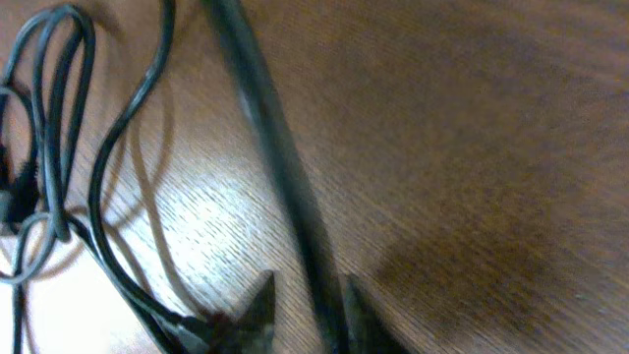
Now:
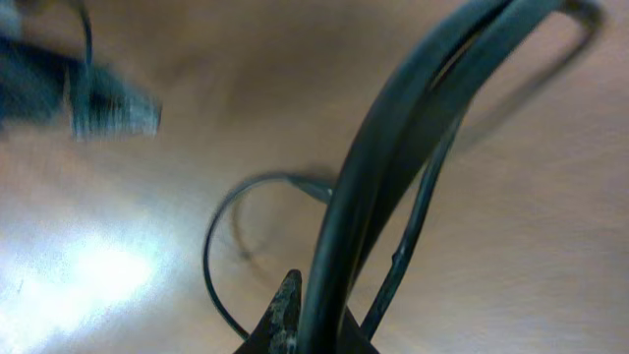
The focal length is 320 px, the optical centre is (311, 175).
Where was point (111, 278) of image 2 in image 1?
out of view
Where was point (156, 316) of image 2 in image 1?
out of view
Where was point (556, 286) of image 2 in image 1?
out of view
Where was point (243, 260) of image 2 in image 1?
out of view
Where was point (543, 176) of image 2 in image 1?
out of view
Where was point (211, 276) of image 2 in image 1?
out of view
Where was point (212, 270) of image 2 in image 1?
out of view
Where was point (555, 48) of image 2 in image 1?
out of view
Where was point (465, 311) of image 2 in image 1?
out of view
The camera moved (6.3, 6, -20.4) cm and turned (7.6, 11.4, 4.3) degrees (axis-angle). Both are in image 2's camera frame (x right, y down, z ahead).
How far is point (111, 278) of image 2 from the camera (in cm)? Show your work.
In image 1: out of view, so can't triangulate
Depth ≈ 34.4 cm
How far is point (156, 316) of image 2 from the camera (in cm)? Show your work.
In image 1: out of view, so can't triangulate
Depth ≈ 32.0 cm
